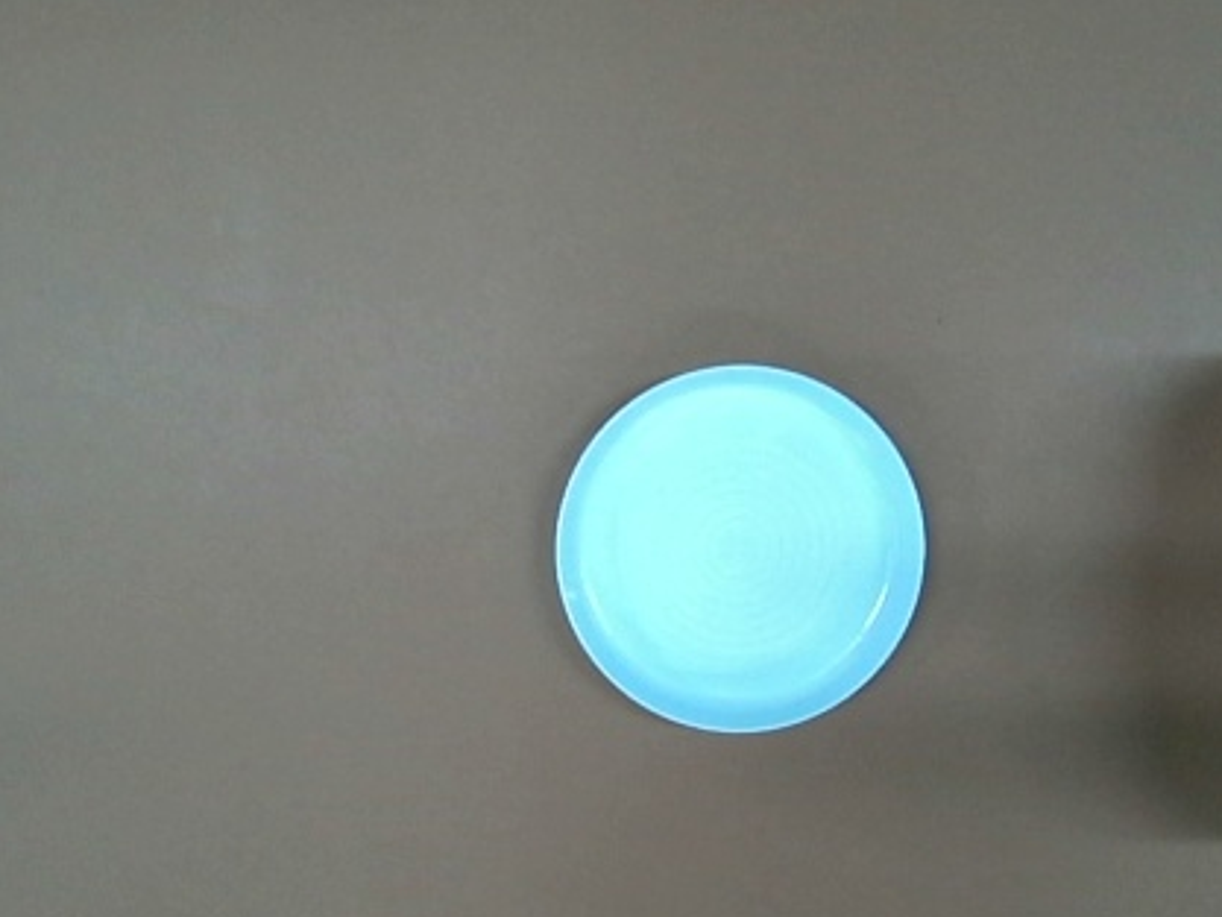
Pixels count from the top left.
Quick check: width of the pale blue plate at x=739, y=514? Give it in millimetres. 186 mm.
